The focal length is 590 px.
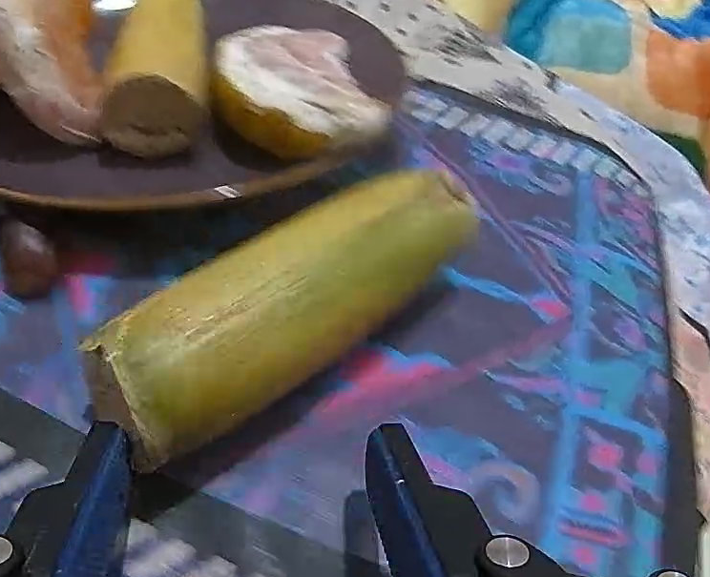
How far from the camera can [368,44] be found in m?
0.24

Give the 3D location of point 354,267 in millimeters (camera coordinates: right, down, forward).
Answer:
(0, -5, 139)

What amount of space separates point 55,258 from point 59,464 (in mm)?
64

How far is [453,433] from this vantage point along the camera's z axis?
147 mm

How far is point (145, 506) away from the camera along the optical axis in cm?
12.1

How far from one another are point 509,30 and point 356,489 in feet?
1.42

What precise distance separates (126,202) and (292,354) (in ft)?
0.21

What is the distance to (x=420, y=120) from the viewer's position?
236 millimetres

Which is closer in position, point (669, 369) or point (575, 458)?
point (575, 458)

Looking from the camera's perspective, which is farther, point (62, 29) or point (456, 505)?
point (62, 29)

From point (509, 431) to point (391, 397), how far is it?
0.03m

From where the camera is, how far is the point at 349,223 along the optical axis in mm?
144

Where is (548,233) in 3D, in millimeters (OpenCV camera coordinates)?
(69, -19, 202)

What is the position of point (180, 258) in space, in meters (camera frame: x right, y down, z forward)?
(-0.051, -0.009, 0.169)

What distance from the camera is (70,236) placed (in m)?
0.17

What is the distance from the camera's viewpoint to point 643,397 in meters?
0.16

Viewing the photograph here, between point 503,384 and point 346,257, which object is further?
point 503,384

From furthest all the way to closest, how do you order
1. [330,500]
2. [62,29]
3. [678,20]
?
[678,20] → [62,29] → [330,500]

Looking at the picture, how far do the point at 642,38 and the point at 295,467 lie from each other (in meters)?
0.50

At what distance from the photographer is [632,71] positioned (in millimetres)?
433

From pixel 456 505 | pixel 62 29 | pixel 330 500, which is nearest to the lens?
pixel 456 505

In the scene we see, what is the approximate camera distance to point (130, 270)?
0.16 metres

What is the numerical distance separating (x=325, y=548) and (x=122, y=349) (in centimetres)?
6.2
